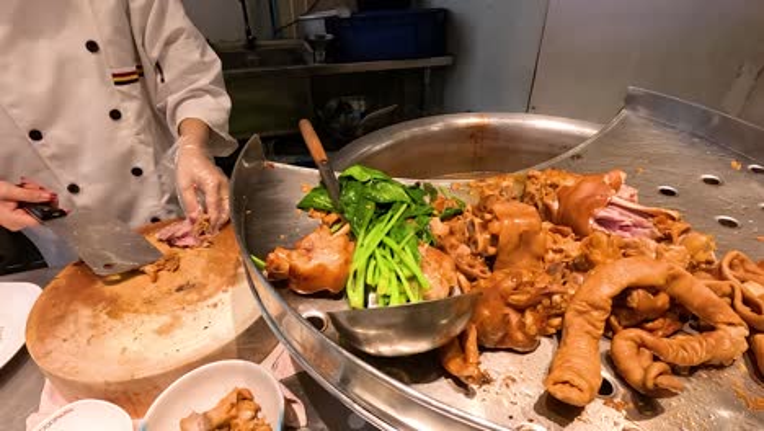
Estimate the distance from the camera to the stewed pork piece at (637, 342). In inches, please.
Approximately 21.2 inches.
Tell me which of the blue plastic crate and the large stainless steel pot at (464, 146) sits nearer to the lens.
It looks like the large stainless steel pot is nearer.
Depth estimate for the knife, please. In inches, please.
About 32.6 inches.
Please report the distance between the lens and pixel (289, 186). In inches, please.
Its depth is about 30.0 inches.
Give me the depth of the metal ladle. In inches, please.
It's roughly 19.4 inches from the lens.
If I drew a straight line from the metal ladle at (397, 317) to the large stainless steel pot at (464, 146), how long would it be (inches)?
It comes to 26.3 inches.
What distance is pixel (719, 33) from the camera at (inches)?
Depth: 39.9 inches.
